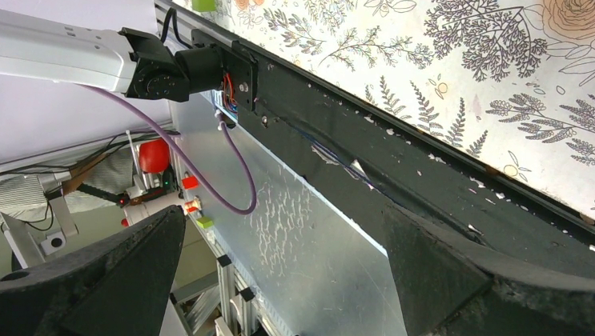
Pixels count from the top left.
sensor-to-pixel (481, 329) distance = 0.08 meters.
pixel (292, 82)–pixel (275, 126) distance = 0.07 meters.
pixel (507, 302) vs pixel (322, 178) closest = Pixel (507, 302).
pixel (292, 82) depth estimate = 0.40 meters.
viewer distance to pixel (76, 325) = 0.07 meters.
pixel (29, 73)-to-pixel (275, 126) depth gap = 0.11 meters.
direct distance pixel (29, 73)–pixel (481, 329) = 0.44 meters.
